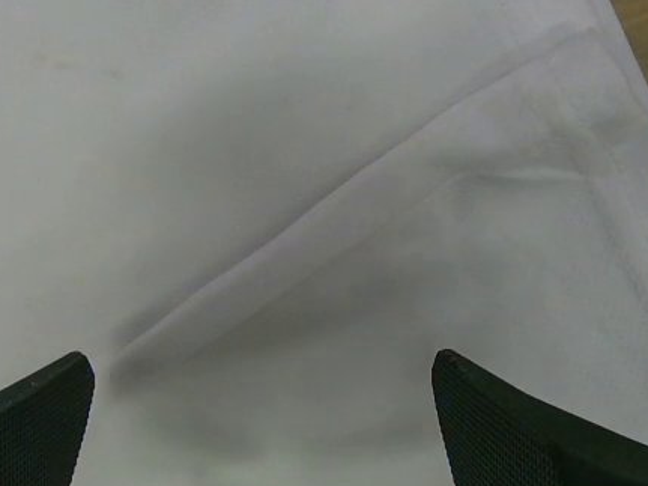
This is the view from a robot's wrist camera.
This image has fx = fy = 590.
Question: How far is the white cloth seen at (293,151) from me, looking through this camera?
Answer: 150 mm

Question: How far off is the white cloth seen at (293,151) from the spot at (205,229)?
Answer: 31 mm

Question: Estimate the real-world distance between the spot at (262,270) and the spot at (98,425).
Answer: 74 mm

